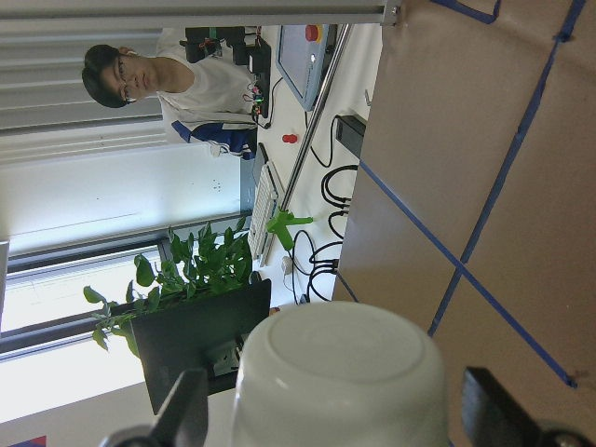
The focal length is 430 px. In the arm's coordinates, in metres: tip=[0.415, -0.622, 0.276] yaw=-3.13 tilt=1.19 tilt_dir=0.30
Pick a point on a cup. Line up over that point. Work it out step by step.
Cup: at (334, 382)
Spot straight below the gripper: right of the picture
Gap right in the picture ≈ 0.041 m (measured parallel to the ground, though from here the point appears left of the landing spot)
Gap up in the picture ≈ 0.041 m
Picture right, in the arm's axes = (cos(yaw), sin(yaw)) = (cos(-3.13), sin(-3.13)) = (-1.000, -0.012)
Picture up, in the arm's axes = (-sin(yaw), cos(yaw)) = (0.012, -1.000)
Move = gap right · picture right + gap up · picture up = 0.041 · (-1.000, -0.012) + 0.041 · (0.012, -1.000) = (-0.041, -0.041) m
New position = tip + move = (0.415, -0.622) + (-0.041, -0.041) = (0.374, -0.663) m
Length of the move = √((-0.041)² + (-0.041)²) = 0.058 m
Lined up before moving (within 0.02 m)? 0.058 ≥ 0.02, so no
